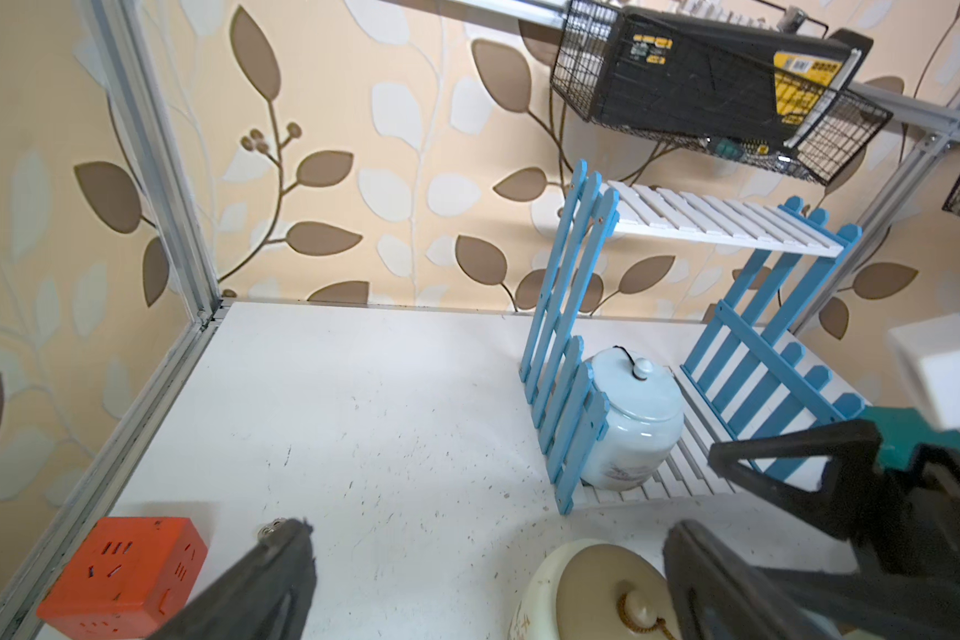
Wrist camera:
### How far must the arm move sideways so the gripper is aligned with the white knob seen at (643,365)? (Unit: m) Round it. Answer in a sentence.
Laterally, the white knob seen at (643,365) lies away from the gripper tips by 0.15 meters right.

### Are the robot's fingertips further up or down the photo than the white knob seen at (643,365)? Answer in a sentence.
The robot's fingertips are further down in the photo.

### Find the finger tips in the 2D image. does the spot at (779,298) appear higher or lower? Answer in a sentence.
In the 2D image, the spot at (779,298) appears higher than the finger tips.

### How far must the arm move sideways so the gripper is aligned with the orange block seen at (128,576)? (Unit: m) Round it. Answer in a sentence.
Laterally, the orange block seen at (128,576) lies away from the gripper tips by 0.25 meters left.

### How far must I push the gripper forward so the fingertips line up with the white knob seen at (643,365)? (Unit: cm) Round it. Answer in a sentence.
The along-axis distance from the fingertips to the white knob seen at (643,365) works out to 26 centimeters.

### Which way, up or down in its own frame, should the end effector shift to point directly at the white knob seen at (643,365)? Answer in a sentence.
In gripper coordinates, pointing straight at the white knob seen at (643,365) requires the gripper to move down.

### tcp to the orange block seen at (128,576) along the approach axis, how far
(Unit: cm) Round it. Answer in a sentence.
Along the gripper's pointing direction, the orange block seen at (128,576) lies ahead of the fingertips by 9 centimeters.

